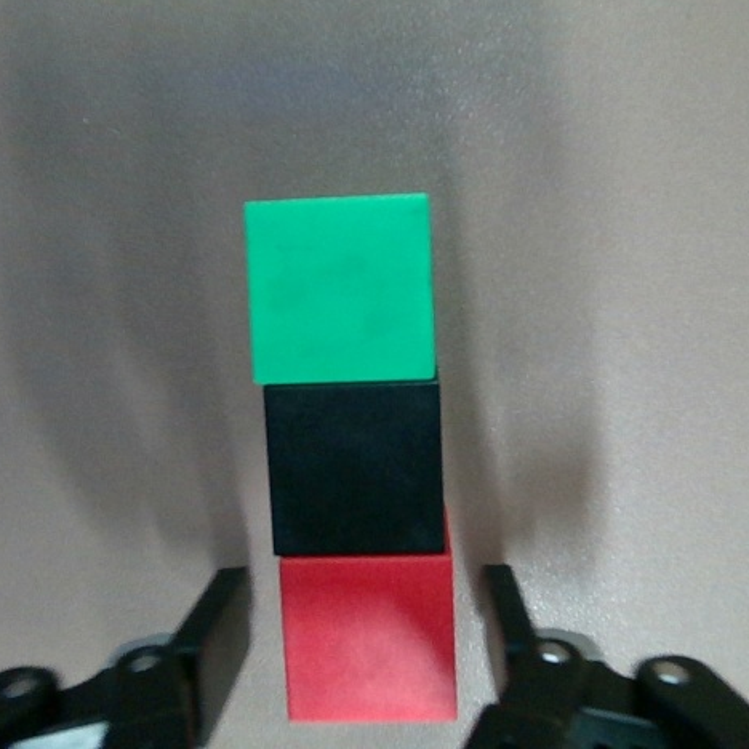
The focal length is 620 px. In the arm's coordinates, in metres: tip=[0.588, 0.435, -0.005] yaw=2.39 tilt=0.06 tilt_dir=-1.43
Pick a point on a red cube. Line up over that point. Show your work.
Red cube: pixel (368, 636)
Going straight down, the gripper lands at: (364, 592)
Offset right in the image ≈ 0.006 m
Offset up in the image ≈ 0.013 m (measured parallel to the ground, though from here the point appears below the landing spot)
Image right, in the arm's axes = (cos(yaw), sin(yaw)) = (cos(2.39), sin(2.39)) = (-0.731, 0.683)
Image up, in the arm's axes = (-sin(yaw), cos(yaw)) = (-0.683, -0.731)
Move = offset right × image right + offset up × image up = 0.006 × (-0.731, 0.683) + 0.013 × (-0.683, -0.731) = (-0.013, -0.005) m
Target = tip + move = (0.588, 0.435) + (-0.013, -0.005) = (0.575, 0.430) m
Distance to move = √((-0.013)² + (-0.005)²) = 0.014 m
Lined up already (within 0.02 m)? 0.014 < 0.02, so yes
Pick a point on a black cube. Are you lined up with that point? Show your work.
Black cube: pixel (356, 466)
Going straight down, the gripper lands at: (364, 592)
Offset right in the image ≈ 0.004 m
Offset up in the image ≈ 0.045 m
Image right, in the arm's axes = (cos(yaw), sin(yaw)) = (cos(2.39), sin(2.39)) = (-0.731, 0.683)
Image up, in the arm's axes = (-sin(yaw), cos(yaw)) = (-0.683, -0.731)
Move = offset right × image right + offset up × image up = 0.004 × (-0.731, 0.683) + 0.045 × (-0.683, -0.731) = (-0.034, -0.030) m
Target = tip + move = (0.588, 0.435) + (-0.034, -0.030) = (0.554, 0.405) m
Distance to move = √((-0.034)² + (-0.030)²) = 0.045 m
Lined up (within 0.02 m)? 0.045 ≥ 0.02, so no
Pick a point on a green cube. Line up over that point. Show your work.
Green cube: pixel (340, 288)
Going straight down, the gripper lands at: (364, 592)
Offset right in the image ≈ 0.003 m
Offset up in the image ≈ 0.078 m
Image right, in the arm's axes = (cos(yaw), sin(yaw)) = (cos(2.39), sin(2.39)) = (-0.731, 0.683)
Image up, in the arm's axes = (-sin(yaw), cos(yaw)) = (-0.683, -0.731)
Move = offset right × image right + offset up × image up = 0.003 × (-0.731, 0.683) + 0.078 × (-0.683, -0.731) = (-0.055, -0.055) m
Target = tip + move = (0.588, 0.435) + (-0.055, -0.055) = (0.533, 0.380) m
Distance to move = √((-0.055)² + (-0.055)²) = 0.078 m
Lined up already (within 0.02 m)? 0.078 ≥ 0.02, so no
